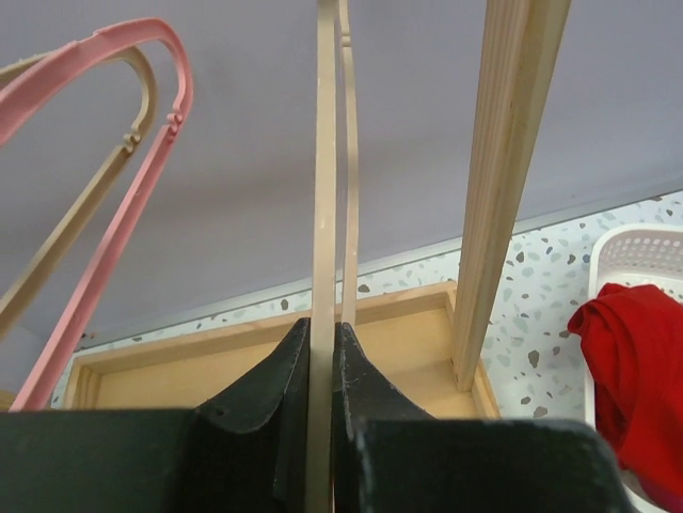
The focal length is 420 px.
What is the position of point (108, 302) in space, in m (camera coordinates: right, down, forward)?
(-0.386, 0.069, 0.664)

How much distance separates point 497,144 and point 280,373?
0.18 m

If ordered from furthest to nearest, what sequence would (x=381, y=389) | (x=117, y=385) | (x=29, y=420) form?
1. (x=117, y=385)
2. (x=381, y=389)
3. (x=29, y=420)

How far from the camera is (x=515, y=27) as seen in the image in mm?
172

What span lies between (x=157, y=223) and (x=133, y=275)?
4.75 inches

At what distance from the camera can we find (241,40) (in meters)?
0.40

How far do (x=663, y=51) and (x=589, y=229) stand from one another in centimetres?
25.8

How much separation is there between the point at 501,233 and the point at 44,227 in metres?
0.55

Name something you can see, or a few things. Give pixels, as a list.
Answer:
- pale wood hanger (323,160)
- beige hanger (75,214)
- pink hanger (148,174)

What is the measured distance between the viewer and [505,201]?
0.815ft

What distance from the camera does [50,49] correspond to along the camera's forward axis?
37.0cm

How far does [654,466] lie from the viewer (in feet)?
1.25

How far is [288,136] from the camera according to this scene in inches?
19.25

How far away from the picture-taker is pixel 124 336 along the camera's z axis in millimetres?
693

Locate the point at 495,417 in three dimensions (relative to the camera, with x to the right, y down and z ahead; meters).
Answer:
(0.170, 0.181, 0.476)

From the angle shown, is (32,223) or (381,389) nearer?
(381,389)

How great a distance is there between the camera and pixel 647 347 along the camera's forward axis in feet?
1.30

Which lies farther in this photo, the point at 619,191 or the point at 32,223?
the point at 619,191
